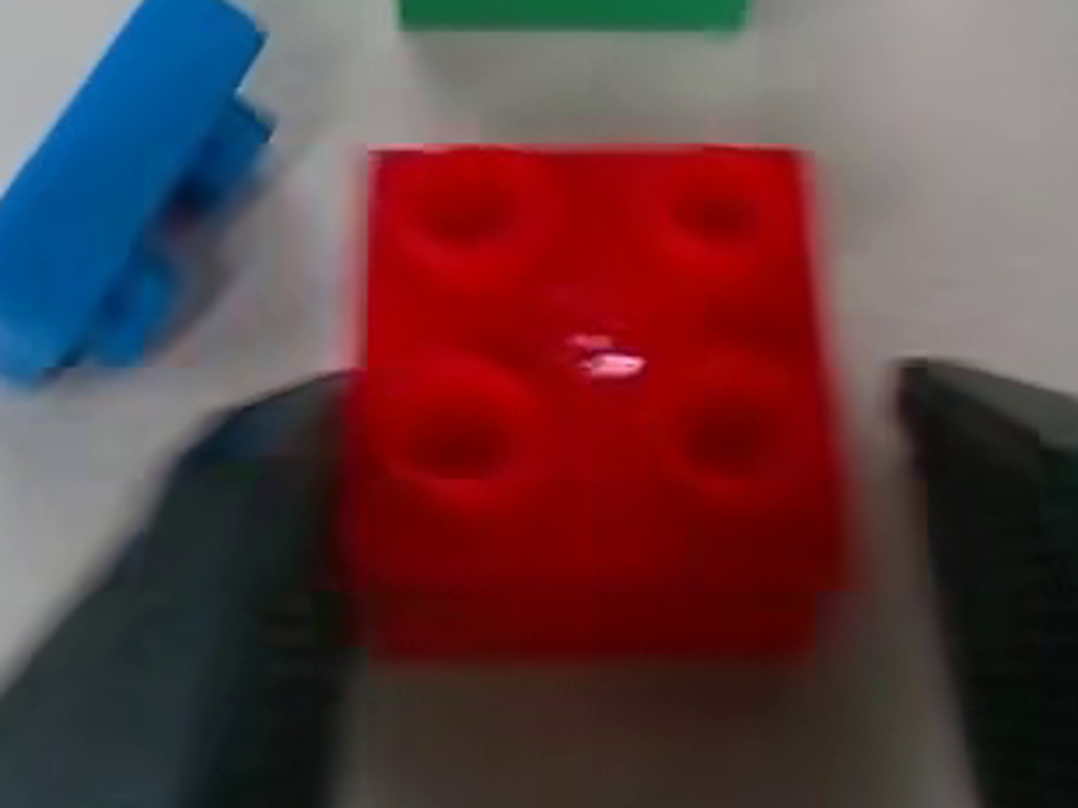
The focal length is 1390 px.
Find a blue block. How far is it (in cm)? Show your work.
Location: (68, 274)
Edges: (1, 377), (255, 21)
Apparent size = sqrt((255 - 1)^2 + (377 - 21)^2) = 437 px
Physical size: about 3.4 cm
Distance = focal length * physical size / apparent size = 1390 * 3.4 / 437 = 10.8 cm
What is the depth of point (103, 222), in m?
0.102
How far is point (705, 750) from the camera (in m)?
0.094
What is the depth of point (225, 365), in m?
0.112
